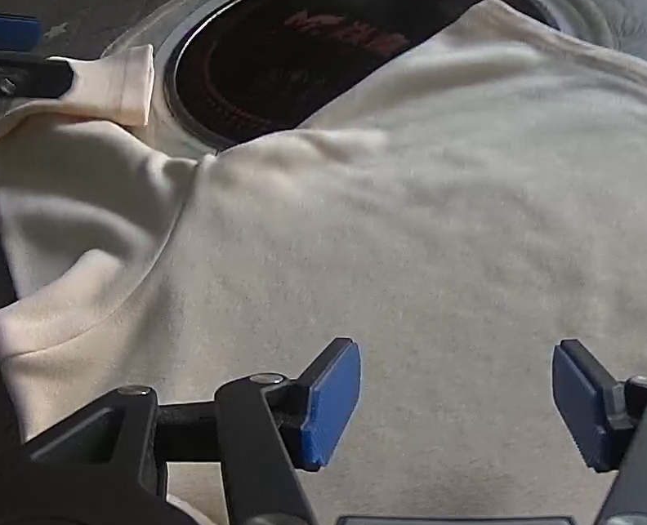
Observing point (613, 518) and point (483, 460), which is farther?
point (483, 460)

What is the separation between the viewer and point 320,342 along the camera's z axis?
0.192 m

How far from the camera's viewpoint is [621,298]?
0.610ft

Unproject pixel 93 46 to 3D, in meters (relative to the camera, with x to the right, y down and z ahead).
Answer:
(-0.167, -0.143, 0.384)

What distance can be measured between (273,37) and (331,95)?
0.265ft

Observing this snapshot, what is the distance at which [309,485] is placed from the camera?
6.30 inches

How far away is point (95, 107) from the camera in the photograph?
283 millimetres

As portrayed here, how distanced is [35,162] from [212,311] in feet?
0.475

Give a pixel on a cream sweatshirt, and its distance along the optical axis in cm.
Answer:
(455, 211), 22.6 cm

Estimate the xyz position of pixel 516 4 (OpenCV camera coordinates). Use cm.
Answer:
(11.7, -16.2, 34.1)

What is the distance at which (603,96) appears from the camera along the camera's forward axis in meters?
0.260

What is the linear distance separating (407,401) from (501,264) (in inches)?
2.50

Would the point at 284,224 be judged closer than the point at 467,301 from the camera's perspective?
No

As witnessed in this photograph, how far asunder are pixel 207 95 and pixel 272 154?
0.312ft

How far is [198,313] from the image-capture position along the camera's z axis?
0.205m

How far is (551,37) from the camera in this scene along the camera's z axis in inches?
11.82

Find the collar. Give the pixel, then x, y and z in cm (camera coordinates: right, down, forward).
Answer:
(62, 319), at (-9.8, 2.2, 21.0)

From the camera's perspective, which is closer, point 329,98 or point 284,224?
point 284,224

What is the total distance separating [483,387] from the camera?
0.571ft
